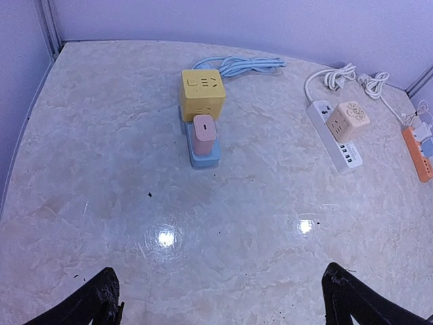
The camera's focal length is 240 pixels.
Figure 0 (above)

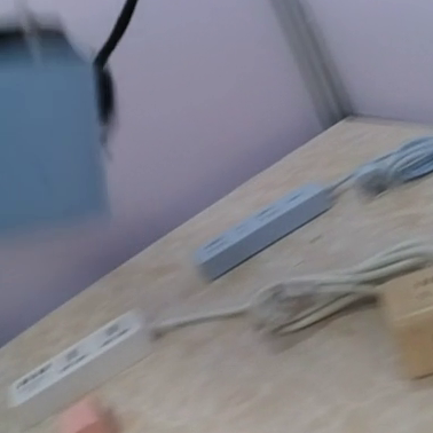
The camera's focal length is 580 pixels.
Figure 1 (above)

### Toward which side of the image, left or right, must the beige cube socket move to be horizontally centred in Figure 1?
left

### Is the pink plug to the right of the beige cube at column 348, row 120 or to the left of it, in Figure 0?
left

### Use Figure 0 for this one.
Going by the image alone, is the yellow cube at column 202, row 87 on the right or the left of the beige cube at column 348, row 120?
left

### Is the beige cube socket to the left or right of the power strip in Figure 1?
right

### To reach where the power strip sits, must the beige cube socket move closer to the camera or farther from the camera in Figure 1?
farther

